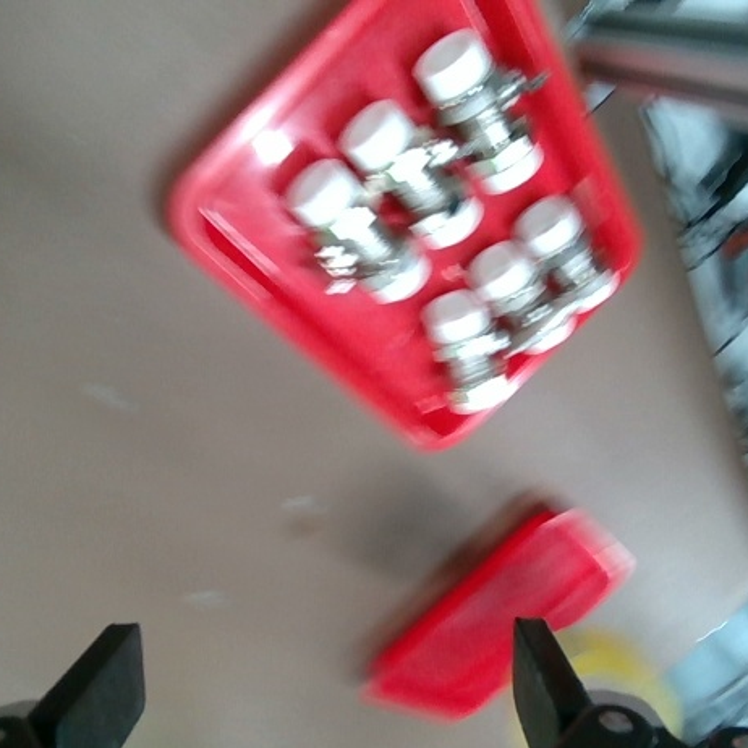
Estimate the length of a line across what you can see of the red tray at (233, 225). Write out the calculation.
Actual span ≈ 26.1 cm
Edges: (292, 339), (563, 64)
Apparent span = √((563 − 292)² + (339 − 64)²) = 386 px
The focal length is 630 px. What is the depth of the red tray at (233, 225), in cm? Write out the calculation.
Distance = focal length × actual span / apparent span = 630 × 26.1 / 386 = 42.6 cm
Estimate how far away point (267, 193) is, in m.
0.40
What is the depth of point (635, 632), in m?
1.05
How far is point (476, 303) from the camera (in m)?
0.49
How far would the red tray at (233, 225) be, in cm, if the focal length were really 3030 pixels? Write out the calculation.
Distance = focal length × actual span / apparent span = 3030 × 26.1 / 386 = 204.9 cm
